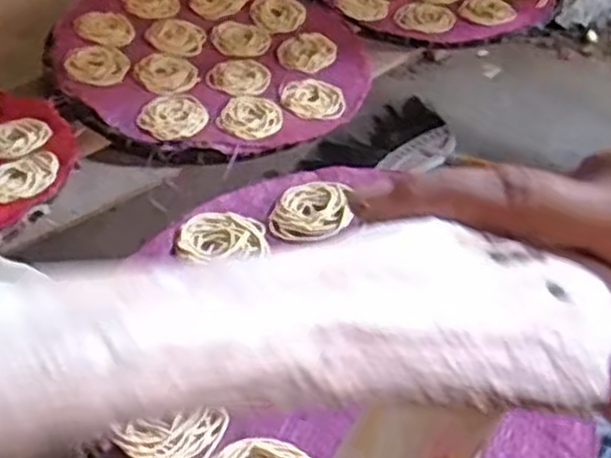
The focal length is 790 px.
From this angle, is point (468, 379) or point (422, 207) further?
point (422, 207)

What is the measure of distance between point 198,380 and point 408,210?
0.348 ft

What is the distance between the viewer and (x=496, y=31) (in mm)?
981

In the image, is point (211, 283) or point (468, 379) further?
point (468, 379)

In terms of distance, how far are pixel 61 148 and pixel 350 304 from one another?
62.4 centimetres

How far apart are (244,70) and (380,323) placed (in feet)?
2.589

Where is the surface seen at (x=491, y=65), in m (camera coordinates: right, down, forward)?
(0.387, -0.339, 1.591)

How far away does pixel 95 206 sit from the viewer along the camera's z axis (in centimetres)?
75.7

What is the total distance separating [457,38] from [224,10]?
29.6 centimetres

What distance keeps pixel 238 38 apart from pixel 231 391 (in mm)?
867

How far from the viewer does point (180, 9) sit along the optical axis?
97.5 centimetres

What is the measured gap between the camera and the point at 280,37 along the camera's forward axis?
3.132ft

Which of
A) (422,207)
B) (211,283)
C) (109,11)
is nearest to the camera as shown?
(211,283)

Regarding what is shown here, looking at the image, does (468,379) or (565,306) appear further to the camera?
(565,306)

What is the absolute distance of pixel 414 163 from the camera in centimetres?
136.1

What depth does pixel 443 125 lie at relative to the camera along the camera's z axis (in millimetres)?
1424

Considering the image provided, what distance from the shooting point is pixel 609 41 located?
5.282ft

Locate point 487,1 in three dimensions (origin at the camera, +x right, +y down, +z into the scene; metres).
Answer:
(0.245, -0.305, 1.024)

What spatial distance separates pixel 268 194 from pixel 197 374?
566 millimetres

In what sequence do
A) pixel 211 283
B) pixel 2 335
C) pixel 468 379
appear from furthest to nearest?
pixel 468 379
pixel 211 283
pixel 2 335

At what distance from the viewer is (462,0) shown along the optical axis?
1.043m

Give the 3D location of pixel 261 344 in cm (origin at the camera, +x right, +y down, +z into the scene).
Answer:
(-0.7, 1.8, 12.6)

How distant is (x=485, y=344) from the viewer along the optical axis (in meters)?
0.161
